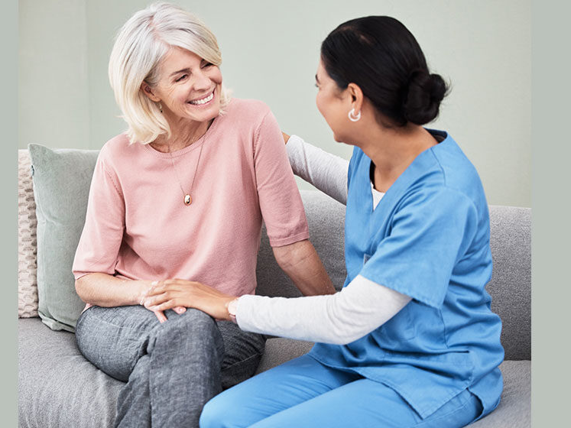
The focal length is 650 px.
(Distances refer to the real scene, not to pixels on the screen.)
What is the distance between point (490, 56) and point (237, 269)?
1170 mm

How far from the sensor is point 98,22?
3.28m

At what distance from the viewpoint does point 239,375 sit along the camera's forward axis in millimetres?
1557

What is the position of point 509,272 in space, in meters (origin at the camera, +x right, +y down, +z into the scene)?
(0.60, 0.16, 1.75)

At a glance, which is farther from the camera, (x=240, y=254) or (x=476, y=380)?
(x=240, y=254)

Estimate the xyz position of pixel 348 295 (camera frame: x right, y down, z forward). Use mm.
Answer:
(111, 142, 1136)

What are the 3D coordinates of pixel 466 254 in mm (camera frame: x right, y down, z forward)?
(330, 75, 1187)

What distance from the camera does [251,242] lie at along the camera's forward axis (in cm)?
164

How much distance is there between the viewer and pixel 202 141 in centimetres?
162

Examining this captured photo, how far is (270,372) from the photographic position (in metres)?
1.34

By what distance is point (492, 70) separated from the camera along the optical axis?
2.16m

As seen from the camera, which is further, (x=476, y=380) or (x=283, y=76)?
(x=283, y=76)

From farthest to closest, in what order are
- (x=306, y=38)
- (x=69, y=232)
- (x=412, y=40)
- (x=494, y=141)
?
(x=306, y=38), (x=494, y=141), (x=69, y=232), (x=412, y=40)

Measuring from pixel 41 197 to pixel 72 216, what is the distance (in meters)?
0.10

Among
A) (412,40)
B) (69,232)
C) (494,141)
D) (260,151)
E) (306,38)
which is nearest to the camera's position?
(412,40)

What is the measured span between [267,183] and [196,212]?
0.62ft

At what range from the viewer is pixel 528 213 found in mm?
1795

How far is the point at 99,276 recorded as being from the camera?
5.38 feet

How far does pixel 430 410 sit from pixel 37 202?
128 centimetres

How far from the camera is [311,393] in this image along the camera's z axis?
129 centimetres

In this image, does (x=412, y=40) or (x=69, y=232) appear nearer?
(x=412, y=40)

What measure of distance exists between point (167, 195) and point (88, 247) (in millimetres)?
257

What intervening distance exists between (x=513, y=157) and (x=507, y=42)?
0.38 m
